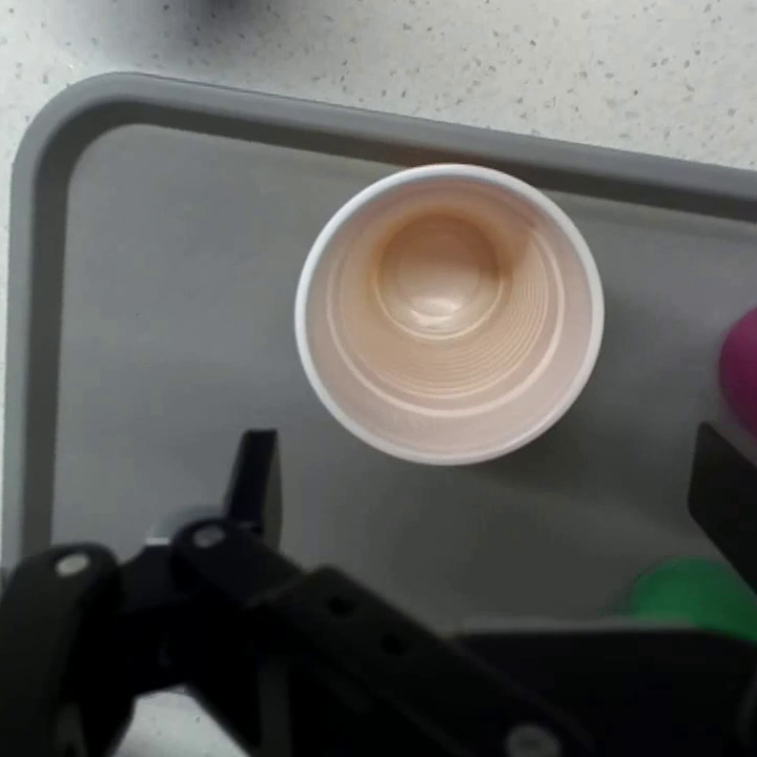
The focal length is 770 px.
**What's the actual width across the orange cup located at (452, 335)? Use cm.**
9.2 centimeters

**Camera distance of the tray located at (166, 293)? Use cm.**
36.3 centimeters

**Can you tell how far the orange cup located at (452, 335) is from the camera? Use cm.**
34.7 centimeters

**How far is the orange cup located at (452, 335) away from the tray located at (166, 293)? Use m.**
0.136 meters

